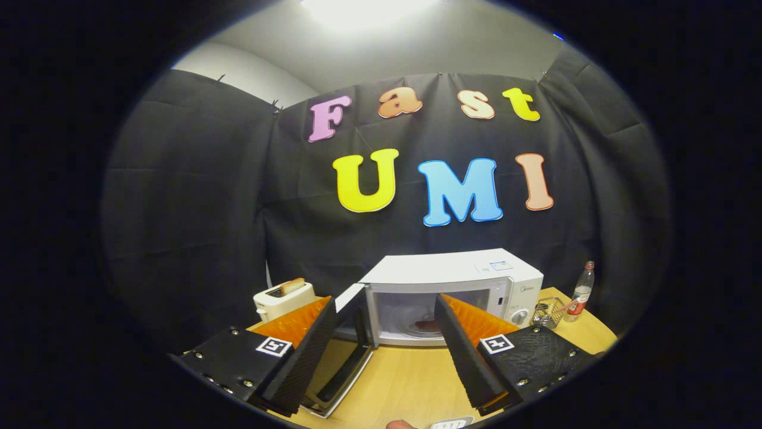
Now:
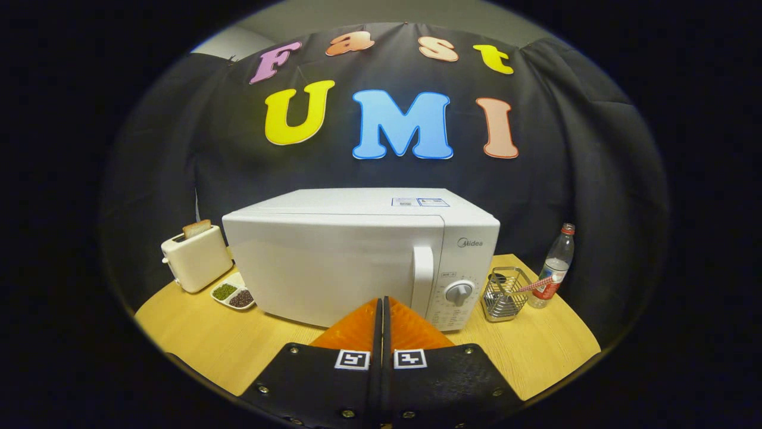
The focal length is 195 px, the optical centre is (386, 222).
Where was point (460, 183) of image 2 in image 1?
[509, 237]
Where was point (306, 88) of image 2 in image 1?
[372, 156]
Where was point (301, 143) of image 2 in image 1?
[376, 211]
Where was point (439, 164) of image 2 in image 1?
[492, 224]
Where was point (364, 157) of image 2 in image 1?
[433, 225]
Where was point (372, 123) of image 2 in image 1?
[437, 193]
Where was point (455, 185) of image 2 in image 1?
[505, 240]
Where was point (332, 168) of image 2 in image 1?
[406, 232]
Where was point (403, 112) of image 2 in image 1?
[461, 181]
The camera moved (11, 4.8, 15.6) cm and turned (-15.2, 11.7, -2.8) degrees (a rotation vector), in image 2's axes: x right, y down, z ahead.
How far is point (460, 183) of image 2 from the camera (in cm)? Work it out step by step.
In image 1: (509, 237)
Lens distortion: too large to triangulate
Depth ~ 62.0 cm
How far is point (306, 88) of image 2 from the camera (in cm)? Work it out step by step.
In image 1: (372, 156)
Lens distortion: too large to triangulate
Depth ~ 54.5 cm
